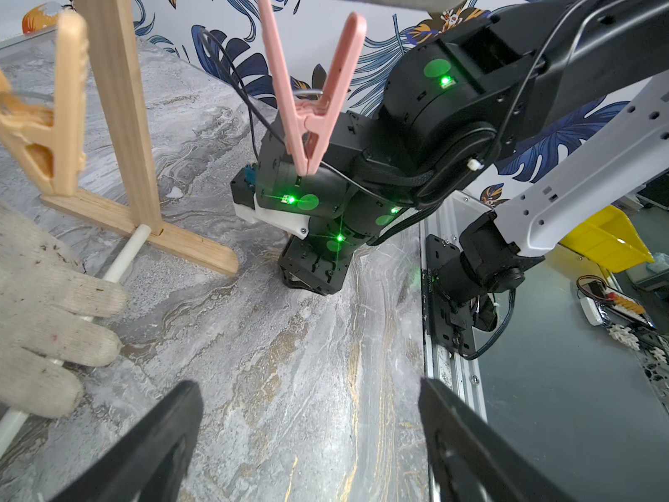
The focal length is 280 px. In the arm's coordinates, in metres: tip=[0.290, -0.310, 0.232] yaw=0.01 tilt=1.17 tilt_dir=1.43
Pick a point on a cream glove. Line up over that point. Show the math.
Cream glove: pixel (2, 283)
Where the gripper would land: (229, 448)
Error right in the image ≈ -0.170 m
Error up in the image ≈ 0.071 m
Image right, in the arm's axes = (cos(yaw), sin(yaw)) = (cos(0.01), sin(0.01)) = (1.000, 0.010)
Image up, in the arm's axes = (-sin(yaw), cos(yaw)) = (-0.010, 1.000)
Move = error right · image right + error up · image up = -0.170 · (1.000, 0.010) + 0.071 · (-0.010, 1.000) = (-0.171, 0.069) m
Target = tip + move = (0.290, -0.310) + (-0.171, 0.069) = (0.119, -0.241) m
Distance to move = √((-0.171)² + 0.069²) = 0.184 m
Already lined up (within 0.02 m)? 0.184 ≥ 0.02, so no
